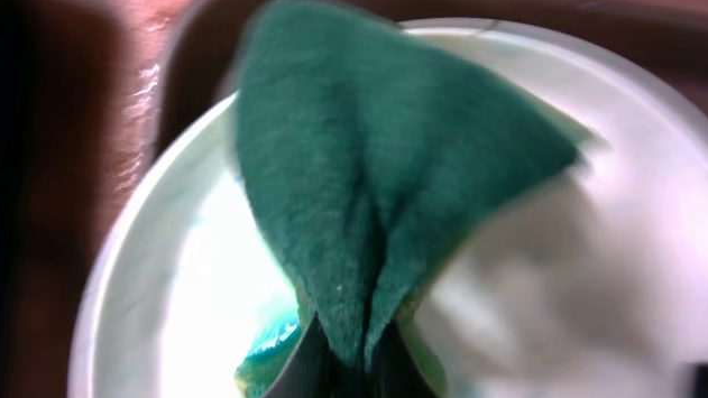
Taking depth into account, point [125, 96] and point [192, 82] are 2.2 centimeters apart.
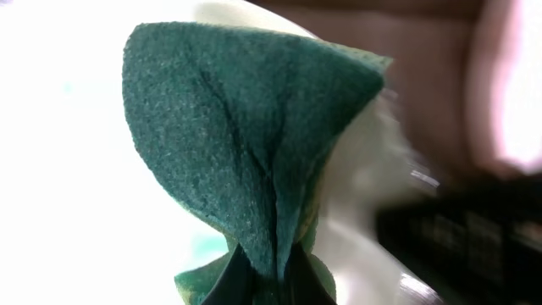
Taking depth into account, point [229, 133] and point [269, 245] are 3.9 centimeters apart.
